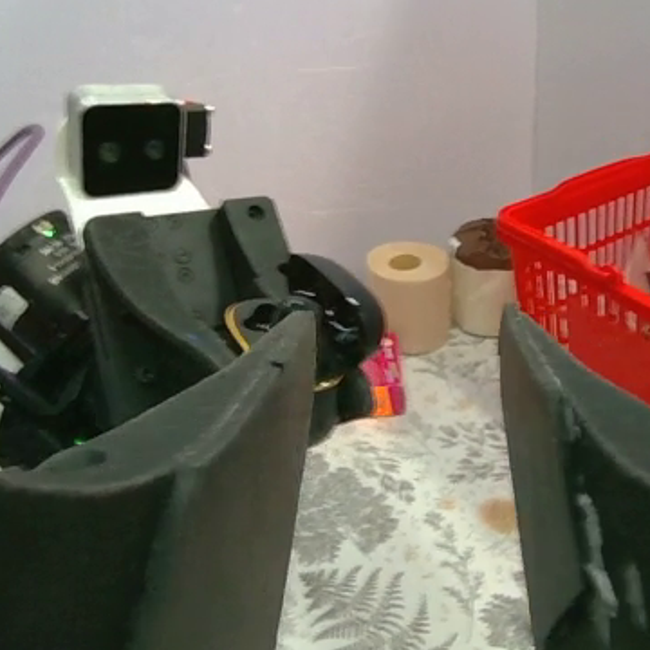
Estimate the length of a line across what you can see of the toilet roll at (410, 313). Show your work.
Actual size ~ 14.1 cm
Edge pixels: (406, 242), (413, 353)
Size in pixels = sqrt((413 - 406)**2 + (353 - 242)**2) = 111 px
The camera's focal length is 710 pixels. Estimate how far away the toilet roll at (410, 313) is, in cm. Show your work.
Distance = focal length * actual size / size in pixels = 710 * 14.1 / 111 = 90.2 cm
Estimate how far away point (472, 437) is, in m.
0.755
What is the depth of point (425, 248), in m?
0.906
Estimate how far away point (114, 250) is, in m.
0.253
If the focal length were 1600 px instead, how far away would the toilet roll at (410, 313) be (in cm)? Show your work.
Distance = focal length * actual size / size in pixels = 1600 * 14.1 / 111 = 203.2 cm
